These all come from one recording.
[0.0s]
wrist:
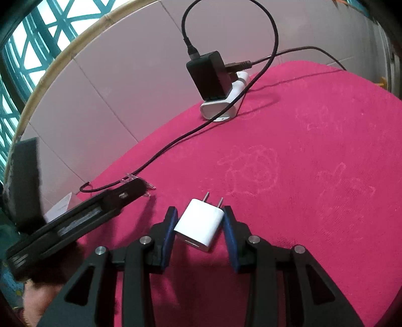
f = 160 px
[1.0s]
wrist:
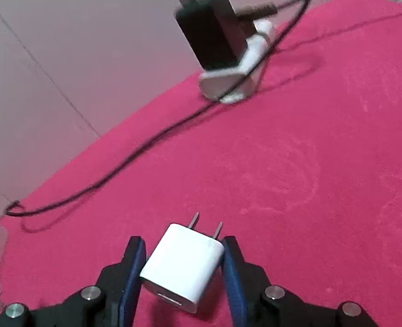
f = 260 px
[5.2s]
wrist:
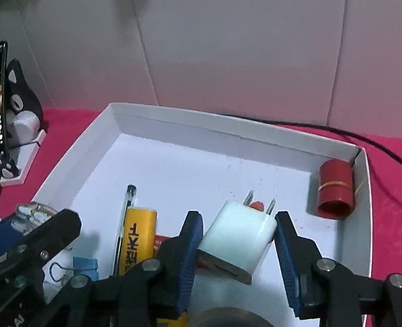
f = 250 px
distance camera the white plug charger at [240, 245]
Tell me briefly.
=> It's about 9.6 centimetres away.
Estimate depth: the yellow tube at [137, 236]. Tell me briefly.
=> It's roughly 16.1 centimetres from the lens.
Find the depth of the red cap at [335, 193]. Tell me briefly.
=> It's roughly 16.0 centimetres from the lens.
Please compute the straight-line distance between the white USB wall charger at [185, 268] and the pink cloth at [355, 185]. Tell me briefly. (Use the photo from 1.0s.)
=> They're about 10.4 centimetres apart.
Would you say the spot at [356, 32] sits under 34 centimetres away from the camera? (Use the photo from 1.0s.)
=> Yes.
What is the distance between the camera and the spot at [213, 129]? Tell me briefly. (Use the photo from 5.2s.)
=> I'd say 22.1 centimetres.
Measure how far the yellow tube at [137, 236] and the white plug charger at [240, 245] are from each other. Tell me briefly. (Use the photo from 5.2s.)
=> Around 9.0 centimetres.
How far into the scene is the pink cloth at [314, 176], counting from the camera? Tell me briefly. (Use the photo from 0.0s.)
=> It's 10.5 centimetres away.
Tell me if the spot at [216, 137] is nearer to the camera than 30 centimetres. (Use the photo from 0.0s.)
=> Yes.
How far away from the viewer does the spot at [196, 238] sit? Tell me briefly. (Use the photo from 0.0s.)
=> It's about 9.1 centimetres away.
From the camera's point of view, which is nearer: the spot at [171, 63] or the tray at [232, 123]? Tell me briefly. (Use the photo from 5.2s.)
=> The tray at [232, 123] is closest.
